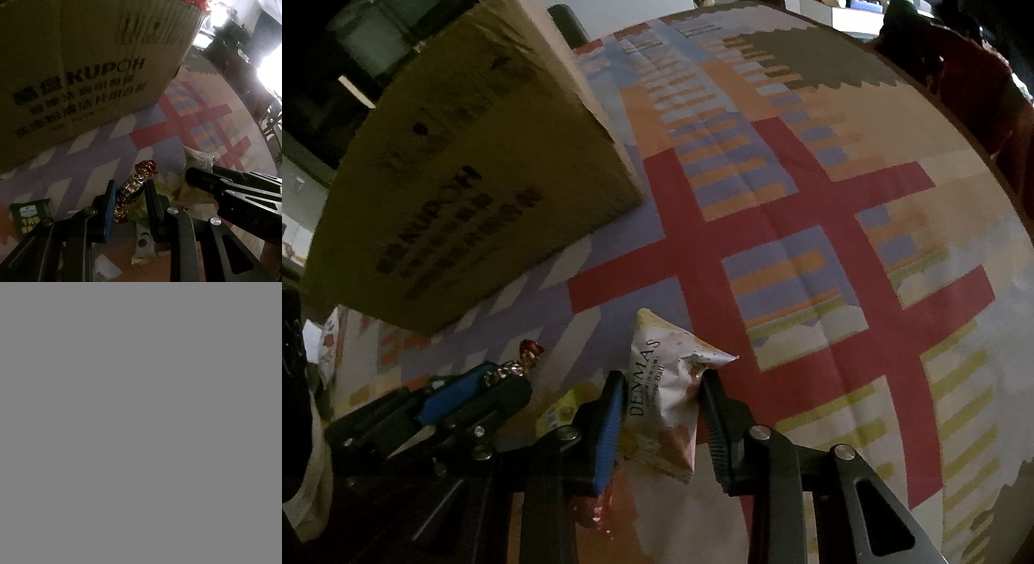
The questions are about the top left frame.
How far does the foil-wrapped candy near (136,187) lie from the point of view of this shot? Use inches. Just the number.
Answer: 4.5
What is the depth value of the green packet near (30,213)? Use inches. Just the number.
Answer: 3.8
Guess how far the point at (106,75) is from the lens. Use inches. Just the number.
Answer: 3.9
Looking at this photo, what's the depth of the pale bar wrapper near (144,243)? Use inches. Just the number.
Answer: 4.7
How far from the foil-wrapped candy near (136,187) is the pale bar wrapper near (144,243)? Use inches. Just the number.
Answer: 2.6
